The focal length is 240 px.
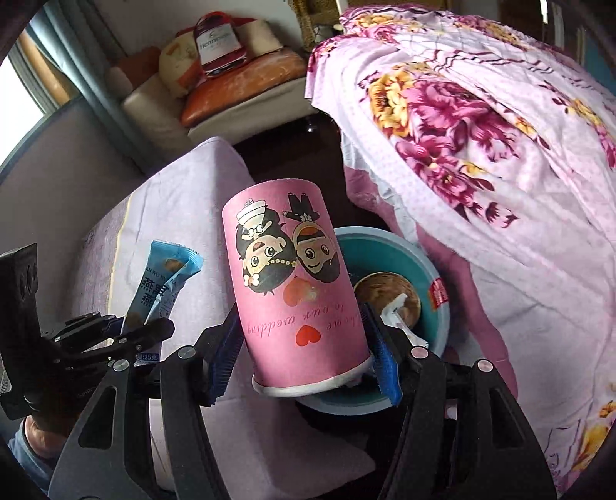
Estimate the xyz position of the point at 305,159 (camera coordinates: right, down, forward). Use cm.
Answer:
(0.9, -44.1, 111.9)

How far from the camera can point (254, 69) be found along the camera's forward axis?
2.948 ft

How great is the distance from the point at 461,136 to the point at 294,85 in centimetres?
95.4

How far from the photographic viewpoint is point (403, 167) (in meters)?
0.30

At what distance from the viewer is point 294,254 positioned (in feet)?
0.30

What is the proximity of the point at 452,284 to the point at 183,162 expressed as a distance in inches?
21.39

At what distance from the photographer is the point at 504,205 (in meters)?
0.14

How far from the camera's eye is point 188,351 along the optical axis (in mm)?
75

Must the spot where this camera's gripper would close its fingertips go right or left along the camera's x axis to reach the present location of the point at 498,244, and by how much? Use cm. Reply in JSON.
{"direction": "right", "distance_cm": 17.0}

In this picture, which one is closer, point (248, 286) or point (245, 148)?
point (248, 286)

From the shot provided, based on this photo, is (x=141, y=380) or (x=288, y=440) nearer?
(x=141, y=380)

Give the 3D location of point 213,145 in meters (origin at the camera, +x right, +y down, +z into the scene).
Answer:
(-0.192, -0.219, 0.442)

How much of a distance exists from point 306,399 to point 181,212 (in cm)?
33.2

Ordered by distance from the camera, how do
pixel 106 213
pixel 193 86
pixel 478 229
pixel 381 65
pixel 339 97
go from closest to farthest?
1. pixel 478 229
2. pixel 381 65
3. pixel 339 97
4. pixel 106 213
5. pixel 193 86

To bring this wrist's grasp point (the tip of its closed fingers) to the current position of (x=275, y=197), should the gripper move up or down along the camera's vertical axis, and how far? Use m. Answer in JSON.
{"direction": "up", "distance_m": 0.059}

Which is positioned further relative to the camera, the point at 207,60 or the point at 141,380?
the point at 207,60

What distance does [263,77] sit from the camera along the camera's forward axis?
852 mm

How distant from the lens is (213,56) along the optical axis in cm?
88.6

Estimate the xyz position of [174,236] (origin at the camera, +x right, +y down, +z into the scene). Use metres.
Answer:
(-0.199, -0.018, 0.328)

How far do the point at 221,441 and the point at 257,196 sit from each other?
0.24m

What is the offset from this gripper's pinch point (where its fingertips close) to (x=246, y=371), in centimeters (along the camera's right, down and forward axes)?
(-6.0, 9.0, 8.5)

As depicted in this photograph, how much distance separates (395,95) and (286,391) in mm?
358

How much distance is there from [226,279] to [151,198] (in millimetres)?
302

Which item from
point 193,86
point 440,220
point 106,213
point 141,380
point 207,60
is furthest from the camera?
point 193,86

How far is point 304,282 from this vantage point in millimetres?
89

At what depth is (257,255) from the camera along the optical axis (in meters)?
0.09

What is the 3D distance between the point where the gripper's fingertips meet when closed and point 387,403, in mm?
171
